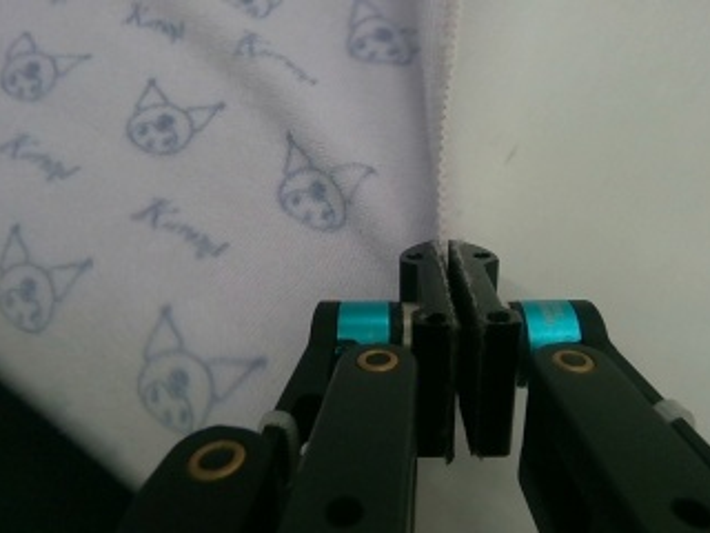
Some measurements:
Can you tell how far the cloth at (149, 167) is from the camera (inches)? Format: JSON
Answer:
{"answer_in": 6.0}
Please report the distance between the lens and the surface at (178, 318). Give it in inches. Format: JSON
Answer:
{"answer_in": 5.1}
Give me the difference in range between the surface at (298, 203) and the surface at (318, 358), the first being farther. Give it in inches. Format: JSON
Answer:
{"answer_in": 2.4}
Give the depth of the surface at (382, 360) relative to the camera. Give it in inches. Format: JSON
Answer:
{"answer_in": 2.9}
Out of the surface at (582, 220) and the surface at (602, 391), which one is the farther away? Format: JSON
Answer:
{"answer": "surface at (582, 220)"}
